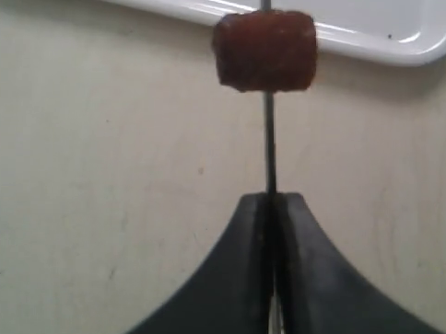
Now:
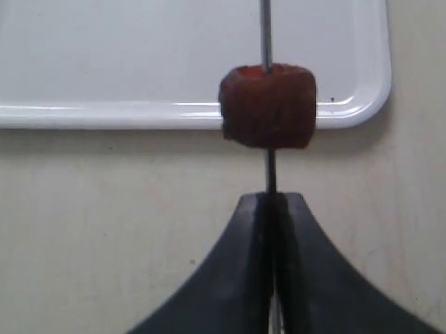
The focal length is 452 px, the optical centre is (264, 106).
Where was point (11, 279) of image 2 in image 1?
out of view
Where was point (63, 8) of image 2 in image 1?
out of view
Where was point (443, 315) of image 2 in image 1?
out of view
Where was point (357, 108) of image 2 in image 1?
[418, 48]
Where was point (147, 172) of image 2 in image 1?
[168, 66]
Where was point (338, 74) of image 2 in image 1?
[401, 11]
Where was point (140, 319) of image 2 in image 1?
[128, 220]
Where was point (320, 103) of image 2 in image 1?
[376, 36]
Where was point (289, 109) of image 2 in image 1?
moved
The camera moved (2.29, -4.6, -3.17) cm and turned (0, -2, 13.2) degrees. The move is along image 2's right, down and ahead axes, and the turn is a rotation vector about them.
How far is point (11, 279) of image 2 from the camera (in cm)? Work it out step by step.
In image 1: out of view, so can't triangulate
Depth: about 23.5 cm
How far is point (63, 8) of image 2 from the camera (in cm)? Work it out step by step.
In image 1: out of view, so can't triangulate
Depth: about 29.2 cm
